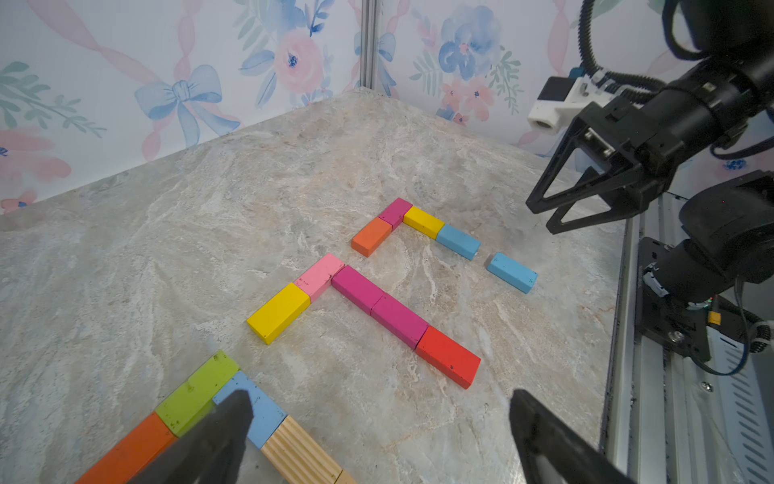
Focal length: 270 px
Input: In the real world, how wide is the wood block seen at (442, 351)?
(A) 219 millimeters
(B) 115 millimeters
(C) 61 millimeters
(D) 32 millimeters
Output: D
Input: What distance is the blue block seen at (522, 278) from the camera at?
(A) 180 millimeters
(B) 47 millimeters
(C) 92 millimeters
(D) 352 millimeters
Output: D
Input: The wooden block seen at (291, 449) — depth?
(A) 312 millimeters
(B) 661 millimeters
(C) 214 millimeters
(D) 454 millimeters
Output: C
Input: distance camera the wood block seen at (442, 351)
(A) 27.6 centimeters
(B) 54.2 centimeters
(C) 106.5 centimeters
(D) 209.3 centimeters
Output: A
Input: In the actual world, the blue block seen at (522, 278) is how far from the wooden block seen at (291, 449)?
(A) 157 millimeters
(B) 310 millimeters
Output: B
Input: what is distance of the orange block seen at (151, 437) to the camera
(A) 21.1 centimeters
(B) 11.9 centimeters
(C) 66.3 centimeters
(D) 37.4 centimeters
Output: A
